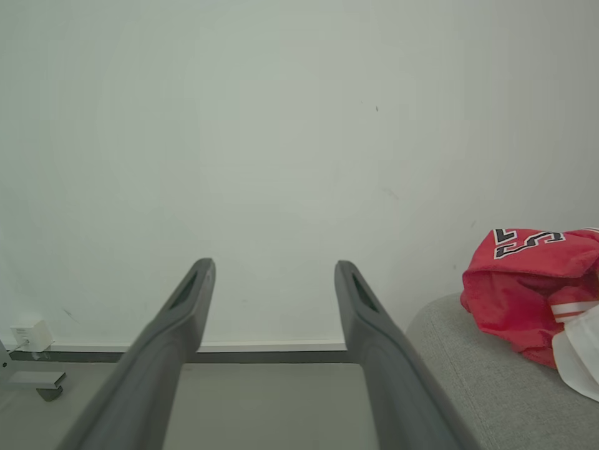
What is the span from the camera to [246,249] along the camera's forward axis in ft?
2.28

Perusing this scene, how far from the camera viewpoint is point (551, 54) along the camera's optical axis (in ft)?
1.73

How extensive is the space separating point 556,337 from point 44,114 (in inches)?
36.71

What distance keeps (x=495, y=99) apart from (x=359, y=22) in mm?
268

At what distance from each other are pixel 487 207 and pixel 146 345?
67.8 centimetres

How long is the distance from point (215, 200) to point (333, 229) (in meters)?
0.26

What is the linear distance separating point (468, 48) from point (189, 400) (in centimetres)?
92.4

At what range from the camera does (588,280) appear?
0.27 meters

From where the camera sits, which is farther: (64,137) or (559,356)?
(64,137)

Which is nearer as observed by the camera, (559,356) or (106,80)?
(559,356)

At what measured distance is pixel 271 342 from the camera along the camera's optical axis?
0.77 metres

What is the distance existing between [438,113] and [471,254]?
0.29 metres

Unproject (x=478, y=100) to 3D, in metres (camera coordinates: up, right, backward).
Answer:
(0.215, 0.309, -0.560)

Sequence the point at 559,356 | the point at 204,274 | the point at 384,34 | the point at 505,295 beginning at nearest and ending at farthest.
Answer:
the point at 204,274 < the point at 559,356 < the point at 505,295 < the point at 384,34

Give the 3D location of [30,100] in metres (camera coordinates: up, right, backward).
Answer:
(0.275, -0.587, -0.635)

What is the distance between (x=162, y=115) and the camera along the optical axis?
2.038 ft

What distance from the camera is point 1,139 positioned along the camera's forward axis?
0.67 meters

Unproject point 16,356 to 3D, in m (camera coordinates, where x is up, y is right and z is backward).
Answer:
(-0.402, -0.872, -0.832)

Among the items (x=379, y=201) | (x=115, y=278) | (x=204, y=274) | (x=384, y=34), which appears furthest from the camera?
(x=115, y=278)

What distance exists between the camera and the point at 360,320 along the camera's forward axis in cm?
8.2

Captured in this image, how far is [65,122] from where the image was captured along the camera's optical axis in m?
0.64

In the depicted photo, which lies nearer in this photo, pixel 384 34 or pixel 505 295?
pixel 505 295

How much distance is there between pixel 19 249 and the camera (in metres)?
0.76
